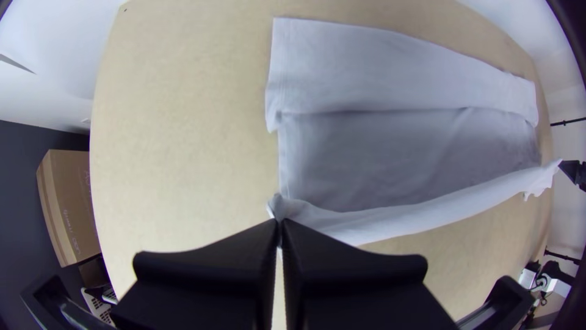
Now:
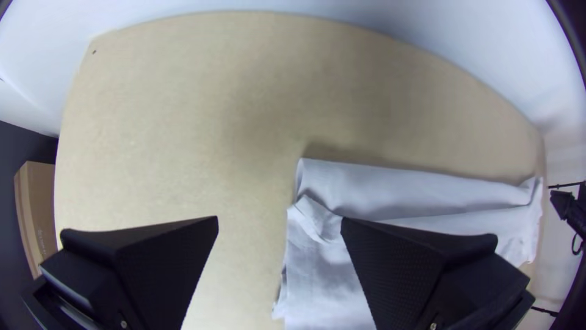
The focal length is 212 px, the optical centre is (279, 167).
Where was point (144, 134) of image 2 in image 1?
[174, 34]
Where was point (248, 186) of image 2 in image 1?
[244, 42]
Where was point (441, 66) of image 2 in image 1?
out of view
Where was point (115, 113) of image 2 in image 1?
[151, 32]
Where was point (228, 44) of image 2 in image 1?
out of view
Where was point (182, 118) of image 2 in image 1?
[200, 20]
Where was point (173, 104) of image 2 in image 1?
[193, 16]
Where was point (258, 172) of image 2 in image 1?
[250, 34]
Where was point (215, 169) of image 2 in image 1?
[223, 38]
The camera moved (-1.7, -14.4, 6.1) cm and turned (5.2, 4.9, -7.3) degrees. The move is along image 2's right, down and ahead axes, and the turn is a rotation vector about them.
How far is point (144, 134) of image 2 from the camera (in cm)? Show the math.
In image 1: (174, 34)
Lens distortion: too large to triangulate
Estimated depth ≈ 15.5 cm
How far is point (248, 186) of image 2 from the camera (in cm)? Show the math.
In image 1: (244, 42)
Lens distortion: too large to triangulate
Estimated depth ≈ 15.8 cm
